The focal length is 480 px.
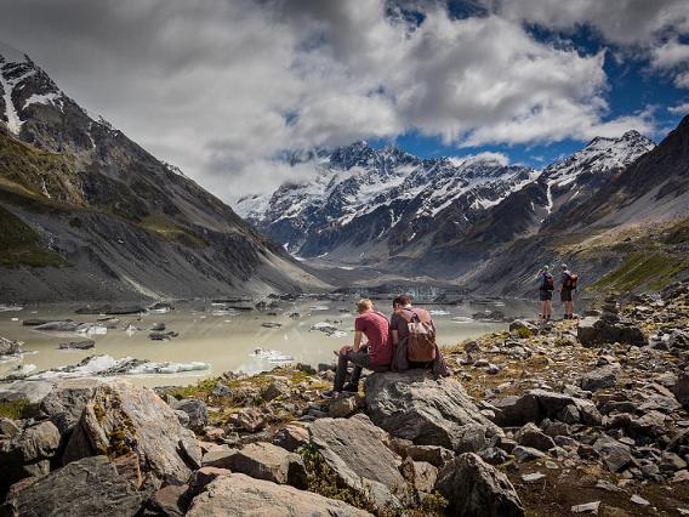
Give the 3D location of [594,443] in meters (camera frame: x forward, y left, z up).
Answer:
(9.98, -5.17, -3.83)

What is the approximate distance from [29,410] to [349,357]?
12.3 m

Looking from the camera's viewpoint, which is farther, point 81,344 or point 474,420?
point 81,344

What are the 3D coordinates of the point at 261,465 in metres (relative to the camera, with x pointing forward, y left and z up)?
(7.41, 1.29, -3.20)

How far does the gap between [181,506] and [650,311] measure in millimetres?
30075

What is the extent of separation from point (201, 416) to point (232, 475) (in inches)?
257

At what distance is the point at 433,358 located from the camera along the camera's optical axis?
12.4 metres

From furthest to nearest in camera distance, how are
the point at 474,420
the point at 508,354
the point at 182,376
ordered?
the point at 182,376 → the point at 508,354 → the point at 474,420

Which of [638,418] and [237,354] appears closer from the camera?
[638,418]

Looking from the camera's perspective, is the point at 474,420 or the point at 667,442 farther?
the point at 474,420

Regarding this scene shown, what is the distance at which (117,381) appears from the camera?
958 cm

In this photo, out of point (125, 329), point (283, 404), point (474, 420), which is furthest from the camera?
point (125, 329)

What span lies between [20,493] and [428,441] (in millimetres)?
7575

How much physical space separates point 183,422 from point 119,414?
3.92m

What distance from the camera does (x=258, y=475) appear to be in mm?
7343

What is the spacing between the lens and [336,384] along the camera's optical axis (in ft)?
46.7

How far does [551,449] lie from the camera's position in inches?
394

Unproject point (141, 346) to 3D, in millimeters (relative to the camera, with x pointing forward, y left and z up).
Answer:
(56837, 24143, -10494)

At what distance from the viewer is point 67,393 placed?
36.8 feet

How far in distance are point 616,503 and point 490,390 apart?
7365mm

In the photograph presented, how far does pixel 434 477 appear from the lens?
8.82 m

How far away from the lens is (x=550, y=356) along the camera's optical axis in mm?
20149

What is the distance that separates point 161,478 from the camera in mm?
8028
